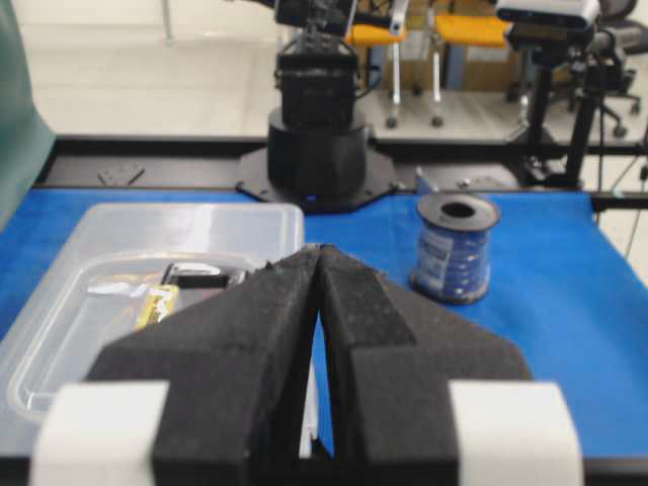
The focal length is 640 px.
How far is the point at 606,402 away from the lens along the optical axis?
3.44 inches

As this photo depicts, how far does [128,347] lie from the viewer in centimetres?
6.7

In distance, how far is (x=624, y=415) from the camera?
87 mm

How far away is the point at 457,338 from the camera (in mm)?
71

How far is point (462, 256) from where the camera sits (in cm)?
54.6

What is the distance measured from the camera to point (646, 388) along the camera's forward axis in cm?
8.8

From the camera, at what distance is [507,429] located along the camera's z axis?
0.055 metres

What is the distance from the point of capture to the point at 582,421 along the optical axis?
0.407 feet

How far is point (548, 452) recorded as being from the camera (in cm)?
5.4

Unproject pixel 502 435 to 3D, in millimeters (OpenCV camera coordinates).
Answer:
(16, 17, 54)
